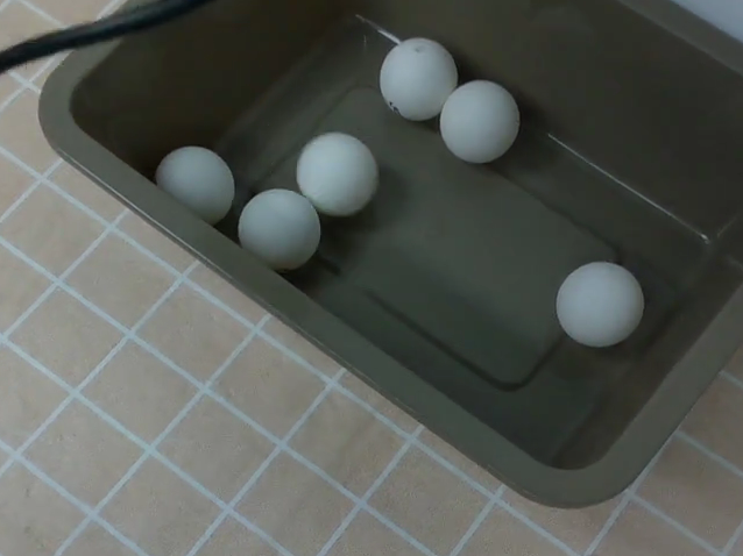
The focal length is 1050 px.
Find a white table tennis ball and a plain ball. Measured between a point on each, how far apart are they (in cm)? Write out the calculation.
White table tennis ball: at (601, 303), depth ≈ 49.2 cm
Plain ball: at (192, 177), depth ≈ 51.3 cm
Gap in the image plane ≈ 20.3 cm
Depth gap = 51.3 − 49.2 = 2.1 cm
Distance = √(gap in the image plane² + depth gap²) = √(20.3² + 2.1²) = 20.4 cm
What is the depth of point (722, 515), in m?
0.488
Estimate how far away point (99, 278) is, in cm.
53.3
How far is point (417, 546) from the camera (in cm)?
48.2
